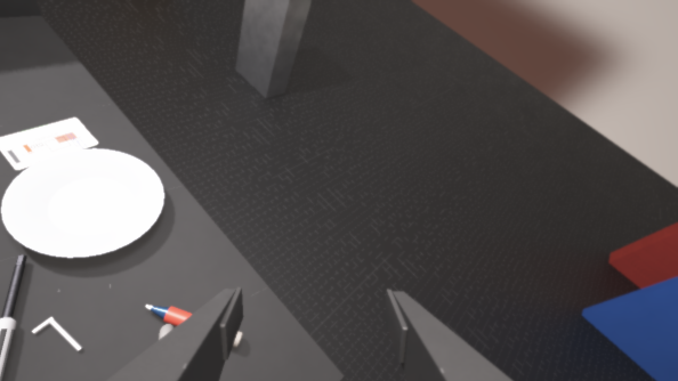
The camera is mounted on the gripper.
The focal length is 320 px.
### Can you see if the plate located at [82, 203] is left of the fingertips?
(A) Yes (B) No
(A) Yes

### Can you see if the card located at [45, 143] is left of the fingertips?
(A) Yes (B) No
(A) Yes

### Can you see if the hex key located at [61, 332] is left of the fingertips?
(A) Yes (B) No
(A) Yes

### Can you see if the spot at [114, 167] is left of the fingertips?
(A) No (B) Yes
(B) Yes

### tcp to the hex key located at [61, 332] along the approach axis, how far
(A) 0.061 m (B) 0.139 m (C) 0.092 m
(B) 0.139 m

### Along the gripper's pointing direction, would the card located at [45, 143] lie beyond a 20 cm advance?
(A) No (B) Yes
(B) Yes

